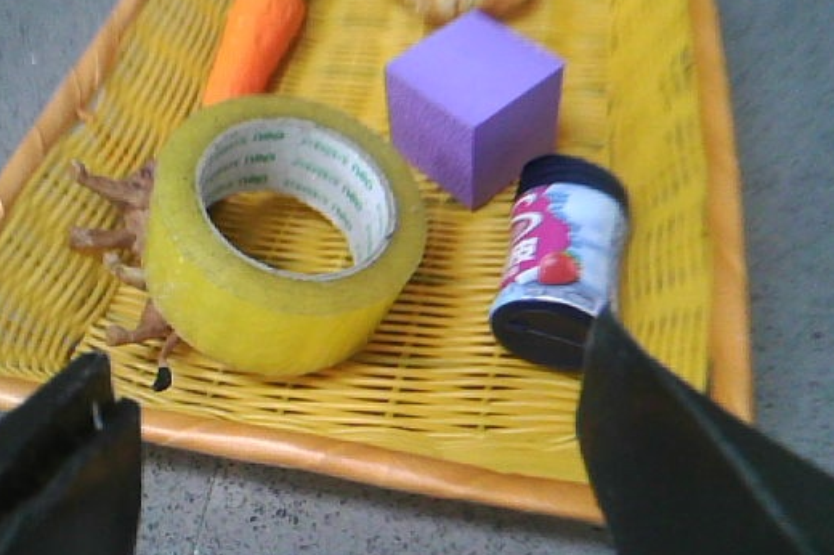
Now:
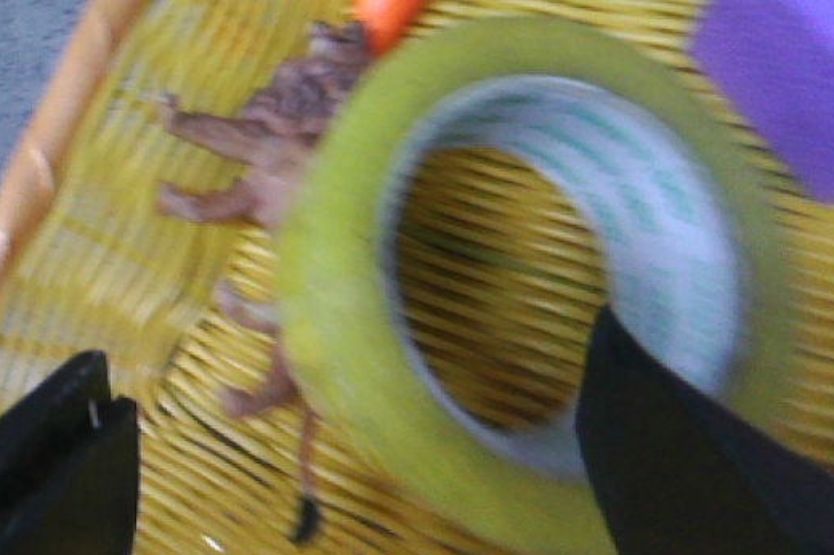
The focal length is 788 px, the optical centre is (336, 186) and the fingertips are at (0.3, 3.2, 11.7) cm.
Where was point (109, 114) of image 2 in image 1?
[40, 185]
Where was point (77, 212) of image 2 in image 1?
[17, 235]
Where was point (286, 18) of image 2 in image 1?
[151, 149]
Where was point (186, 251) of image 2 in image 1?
[86, 273]
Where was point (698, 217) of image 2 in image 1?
[373, 182]
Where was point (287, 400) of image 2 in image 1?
[154, 337]
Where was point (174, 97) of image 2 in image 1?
[82, 164]
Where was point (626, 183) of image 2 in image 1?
[344, 185]
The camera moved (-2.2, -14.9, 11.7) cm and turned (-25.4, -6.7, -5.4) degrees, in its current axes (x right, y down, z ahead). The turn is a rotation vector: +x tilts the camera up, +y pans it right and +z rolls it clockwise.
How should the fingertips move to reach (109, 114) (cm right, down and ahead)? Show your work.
Same point in image 1: (40, 185)
Lens distortion: small
Without the rotation = (40, 185) rotated by (25.4, 6.7, 5.4) degrees = (134, -209)
Shift in y = -209 - 114 = -323 px
Pixels from centre = -209 - 186 = -395 px
Depth = (focal length · move down - pixels from centre · move ahead) / shift = (788 · (-14.9) - (-395) · 11.7) / (-323) = (-11741.2 - (-4621.5)) / (-323) = -7119.7 / (-323) = 22.0 cm
Right of the camera = (x - centre x) · depth / focal length = (109 - 336) · 22.0 / 788 = -6.3 cm
Down from the camera = (y - centre y) · depth / focal length = (114 - 186) · 22.0 / 788 = -2.0 cm
Offset = (right, down, depth) - fingertips = (-6.3, -2.0, 22.0) - (0.3, 3.2, 11.7) = (-6.6, -5.2, 10.3) cm
Between the fingers? no
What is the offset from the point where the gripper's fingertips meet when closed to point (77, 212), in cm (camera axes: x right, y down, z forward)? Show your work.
Same point in image 1: (17, 235)
Lens distortion: small
Without the rotation = (17, 235) rotated by (25.4, 6.7, 5.4) degrees = (114, -153)
Shift in y = -153 - 212 = -365 px
Pixels from centre = -153 - 186 = -339 px
Depth = (focal length · move down - pixels from centre · move ahead) / shift = (788 · (-14.9) - (-339) · 11.7) / (-365) = (-11741.2 - (-3966.3)) / (-365) = -7774.9 / (-365) = 21.3 cm
Right of the camera = (x - centre x) · depth / focal length = (77 - 336) · 21.3 / 788 = -7.0 cm
Down from the camera = (y - centre y) · depth / focal length = (212 - 186) · 21.3 / 788 = 0.7 cm
Offset = (right, down, depth) - fingertips = (-7.0, 0.7, 21.3) - (0.3, 3.2, 11.7) = (-7.3, -2.5, 9.6) cm
Between the fingers? no
